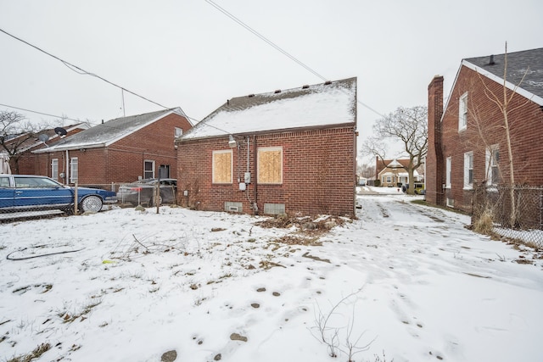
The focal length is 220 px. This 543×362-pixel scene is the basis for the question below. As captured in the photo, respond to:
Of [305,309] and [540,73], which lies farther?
[540,73]

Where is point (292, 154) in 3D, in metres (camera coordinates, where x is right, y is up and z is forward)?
(0.85, 1.08, 8.93)

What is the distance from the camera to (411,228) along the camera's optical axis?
22.3 feet

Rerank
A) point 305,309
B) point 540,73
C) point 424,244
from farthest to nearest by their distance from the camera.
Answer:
point 540,73 > point 424,244 > point 305,309

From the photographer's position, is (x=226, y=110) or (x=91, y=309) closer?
(x=91, y=309)

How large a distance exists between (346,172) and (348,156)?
60cm

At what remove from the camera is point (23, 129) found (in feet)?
76.2

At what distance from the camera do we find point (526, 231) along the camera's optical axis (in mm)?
5828

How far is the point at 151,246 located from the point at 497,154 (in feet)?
39.2

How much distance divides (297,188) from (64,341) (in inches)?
295

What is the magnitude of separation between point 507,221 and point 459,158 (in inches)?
224

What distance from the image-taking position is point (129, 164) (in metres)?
16.4

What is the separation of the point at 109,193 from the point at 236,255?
946 centimetres

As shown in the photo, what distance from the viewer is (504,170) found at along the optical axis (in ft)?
25.3

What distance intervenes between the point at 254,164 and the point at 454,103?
1148 cm

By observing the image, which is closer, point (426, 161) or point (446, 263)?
point (446, 263)

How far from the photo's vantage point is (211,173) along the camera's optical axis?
10.5 m

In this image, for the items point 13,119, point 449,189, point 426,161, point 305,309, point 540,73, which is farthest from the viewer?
point 13,119

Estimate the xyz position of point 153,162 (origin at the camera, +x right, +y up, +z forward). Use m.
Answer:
(-9.85, 1.56, 18.20)

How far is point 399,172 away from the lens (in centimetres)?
5103

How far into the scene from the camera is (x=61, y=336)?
2.08 meters

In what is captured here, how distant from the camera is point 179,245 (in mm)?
4809

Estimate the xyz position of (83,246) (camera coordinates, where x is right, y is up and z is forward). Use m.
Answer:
(-4.11, -1.43, 4.75)
